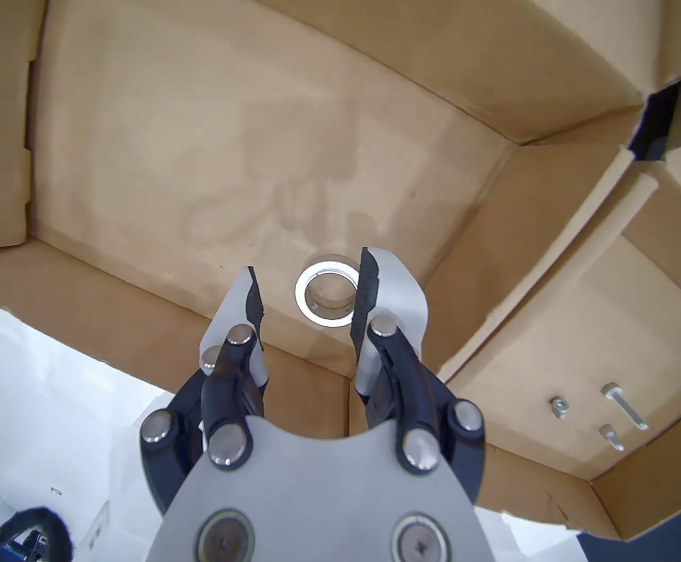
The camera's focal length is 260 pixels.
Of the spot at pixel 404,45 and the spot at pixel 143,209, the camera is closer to the spot at pixel 404,45.
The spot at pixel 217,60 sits 13 cm from the camera.
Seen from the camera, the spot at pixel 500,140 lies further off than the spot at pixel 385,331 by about 5 cm.
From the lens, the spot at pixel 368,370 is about 9 cm away.
